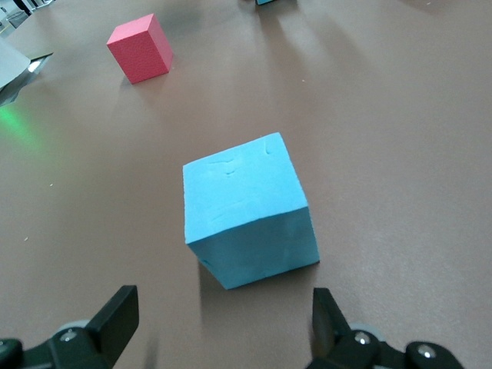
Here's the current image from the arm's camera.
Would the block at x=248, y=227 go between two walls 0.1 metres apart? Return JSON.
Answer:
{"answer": true}
